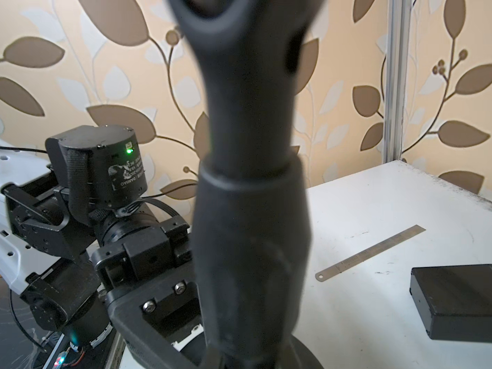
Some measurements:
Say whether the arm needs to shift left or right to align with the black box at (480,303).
Right

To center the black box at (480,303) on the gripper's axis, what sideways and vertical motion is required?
Right 259 mm and down 120 mm

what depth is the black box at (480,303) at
258 mm

